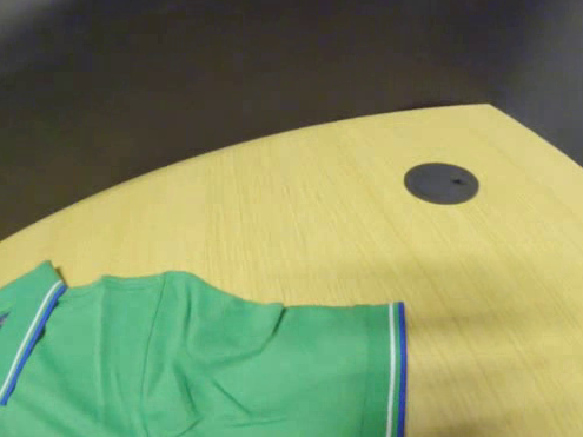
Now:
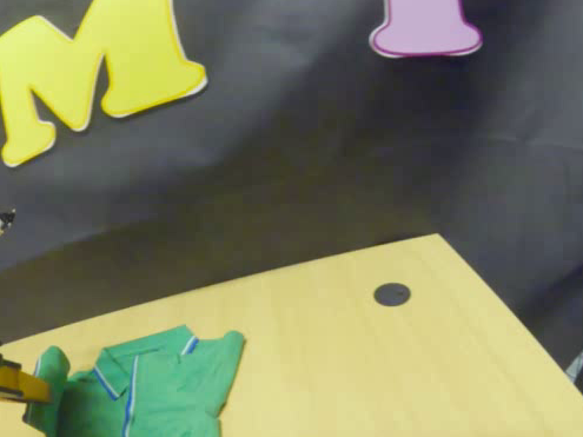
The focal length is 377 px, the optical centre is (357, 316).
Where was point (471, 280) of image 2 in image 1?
[577, 172]
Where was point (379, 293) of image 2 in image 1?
[416, 179]
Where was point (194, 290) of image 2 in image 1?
[81, 197]
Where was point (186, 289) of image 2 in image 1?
[68, 197]
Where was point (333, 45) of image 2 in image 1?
out of view
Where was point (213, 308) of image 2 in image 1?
[98, 223]
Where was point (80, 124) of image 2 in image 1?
out of view
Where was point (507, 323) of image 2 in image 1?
out of view
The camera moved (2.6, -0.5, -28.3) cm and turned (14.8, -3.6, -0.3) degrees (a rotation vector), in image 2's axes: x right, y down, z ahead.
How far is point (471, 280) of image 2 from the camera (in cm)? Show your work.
Match in image 1: (577, 172)
Lens distortion: too large to triangulate
Estimated depth ≈ 55.0 cm
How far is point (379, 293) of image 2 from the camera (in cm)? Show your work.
Match in image 1: (416, 179)
Lens distortion: too large to triangulate
Estimated depth ≈ 54.8 cm
